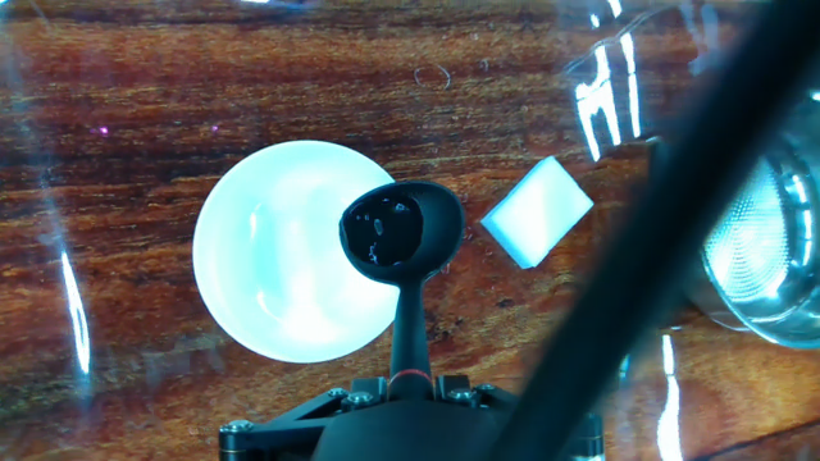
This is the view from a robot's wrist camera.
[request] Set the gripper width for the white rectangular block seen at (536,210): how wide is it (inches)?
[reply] Looks like 2.9 inches.
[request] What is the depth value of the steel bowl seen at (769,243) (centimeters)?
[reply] That's 70.8 centimeters.
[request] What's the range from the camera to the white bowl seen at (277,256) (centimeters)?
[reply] 53.9 centimeters.
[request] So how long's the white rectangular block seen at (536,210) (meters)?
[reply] It comes to about 0.107 meters.
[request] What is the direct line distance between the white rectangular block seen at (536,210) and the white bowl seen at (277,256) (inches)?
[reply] I'd say 10.5 inches.
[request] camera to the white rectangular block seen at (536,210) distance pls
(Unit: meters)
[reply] Around 0.601 meters.
